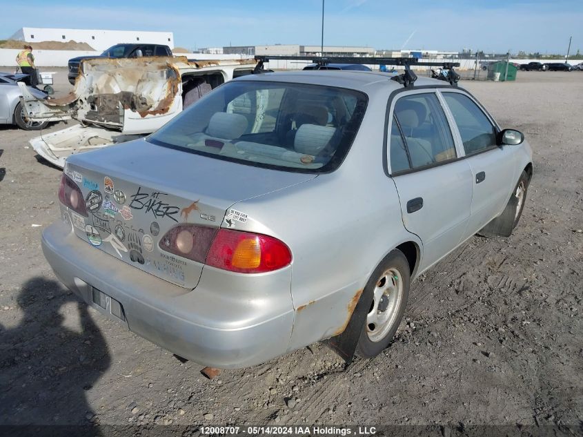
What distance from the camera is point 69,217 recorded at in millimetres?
2865

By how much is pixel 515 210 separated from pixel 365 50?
25807mm

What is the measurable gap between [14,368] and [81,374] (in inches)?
15.9

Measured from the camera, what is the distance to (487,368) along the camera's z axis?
9.87 ft

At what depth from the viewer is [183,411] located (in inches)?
101

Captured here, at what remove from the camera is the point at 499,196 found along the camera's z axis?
4.38 m

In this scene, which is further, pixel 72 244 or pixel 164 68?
pixel 164 68

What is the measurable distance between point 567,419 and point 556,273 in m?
2.09

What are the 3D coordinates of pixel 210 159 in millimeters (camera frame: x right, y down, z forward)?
(-470, -338, 2729)

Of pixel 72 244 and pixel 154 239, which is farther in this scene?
pixel 72 244

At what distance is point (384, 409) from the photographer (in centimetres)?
263

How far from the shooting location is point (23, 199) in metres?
5.99

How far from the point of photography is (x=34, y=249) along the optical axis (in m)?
4.48

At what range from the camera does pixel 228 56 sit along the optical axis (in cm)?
3641

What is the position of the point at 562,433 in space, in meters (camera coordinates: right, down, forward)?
(1.43, 1.13, 2.50)

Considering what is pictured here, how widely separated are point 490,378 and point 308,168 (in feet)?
5.67

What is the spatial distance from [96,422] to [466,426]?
1952 mm

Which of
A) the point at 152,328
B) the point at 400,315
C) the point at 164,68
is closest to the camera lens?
the point at 152,328

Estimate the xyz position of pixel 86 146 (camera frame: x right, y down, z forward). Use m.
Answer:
(-3.13, -1.10, 7.22)

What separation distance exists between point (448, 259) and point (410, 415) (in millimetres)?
2329

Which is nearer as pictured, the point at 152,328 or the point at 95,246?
the point at 152,328

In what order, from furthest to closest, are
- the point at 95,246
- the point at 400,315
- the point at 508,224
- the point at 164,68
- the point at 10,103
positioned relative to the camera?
1. the point at 10,103
2. the point at 164,68
3. the point at 508,224
4. the point at 400,315
5. the point at 95,246

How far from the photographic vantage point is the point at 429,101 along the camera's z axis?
347cm
